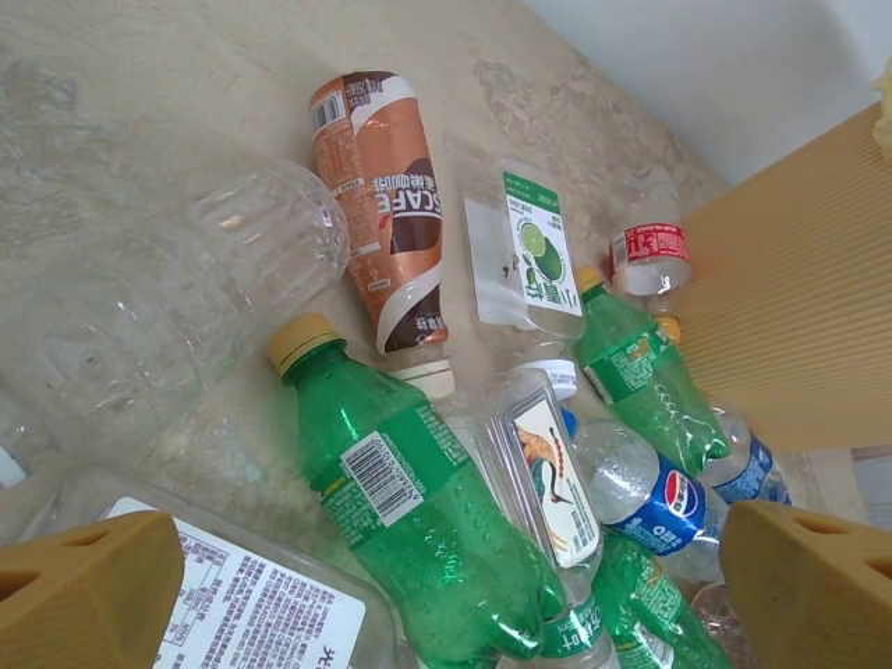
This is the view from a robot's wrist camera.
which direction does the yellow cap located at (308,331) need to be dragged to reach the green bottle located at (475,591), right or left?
right
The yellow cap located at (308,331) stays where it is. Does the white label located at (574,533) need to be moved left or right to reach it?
left
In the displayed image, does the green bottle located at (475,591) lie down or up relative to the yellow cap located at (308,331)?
down
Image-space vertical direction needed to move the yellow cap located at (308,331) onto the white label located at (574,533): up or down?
down
